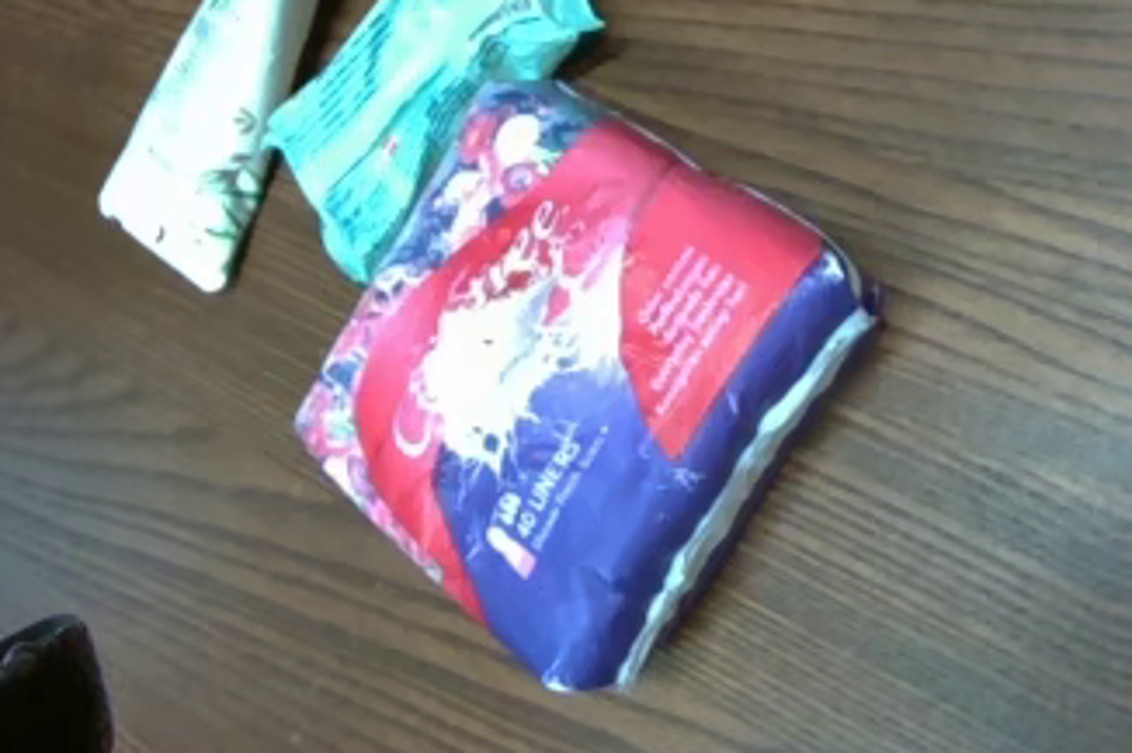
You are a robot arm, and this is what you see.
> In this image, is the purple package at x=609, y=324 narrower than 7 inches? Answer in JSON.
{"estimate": true}
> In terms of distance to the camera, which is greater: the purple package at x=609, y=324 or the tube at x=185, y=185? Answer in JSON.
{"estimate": "tube"}
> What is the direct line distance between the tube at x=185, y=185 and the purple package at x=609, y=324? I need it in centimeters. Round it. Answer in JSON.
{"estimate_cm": 22}
